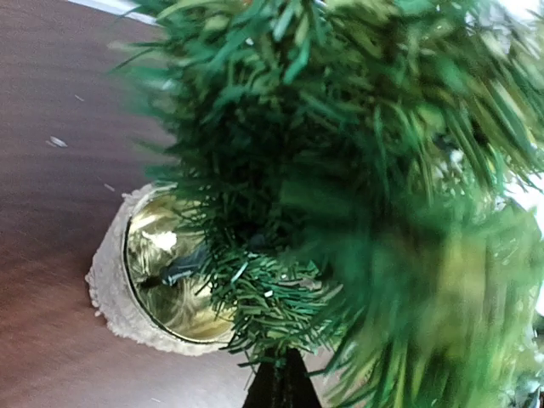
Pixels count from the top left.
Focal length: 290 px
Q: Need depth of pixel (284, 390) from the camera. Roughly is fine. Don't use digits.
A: Sixty-six millimetres
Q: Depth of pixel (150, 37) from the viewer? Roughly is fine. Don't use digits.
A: Two hundred seventy-two millimetres
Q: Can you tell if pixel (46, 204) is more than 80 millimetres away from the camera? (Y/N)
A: Y
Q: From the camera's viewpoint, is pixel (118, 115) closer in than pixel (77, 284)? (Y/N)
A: N
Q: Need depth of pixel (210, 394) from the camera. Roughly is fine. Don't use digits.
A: Two hundred two millimetres
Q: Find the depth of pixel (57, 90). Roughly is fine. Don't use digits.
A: One hundred sixty-eight millimetres
